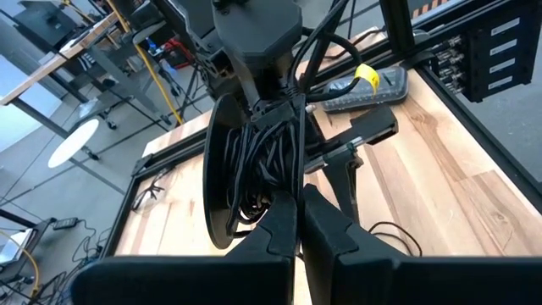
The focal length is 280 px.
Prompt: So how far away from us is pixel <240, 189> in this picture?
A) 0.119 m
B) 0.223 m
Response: A

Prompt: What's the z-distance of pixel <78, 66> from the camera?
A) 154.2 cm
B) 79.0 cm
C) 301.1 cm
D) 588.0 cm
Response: C

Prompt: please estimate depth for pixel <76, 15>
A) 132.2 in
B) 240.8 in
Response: A

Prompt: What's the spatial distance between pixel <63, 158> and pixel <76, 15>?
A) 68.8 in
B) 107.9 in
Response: B

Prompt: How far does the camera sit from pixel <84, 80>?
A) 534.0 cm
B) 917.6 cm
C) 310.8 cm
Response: C

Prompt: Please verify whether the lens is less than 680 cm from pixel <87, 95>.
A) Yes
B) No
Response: A

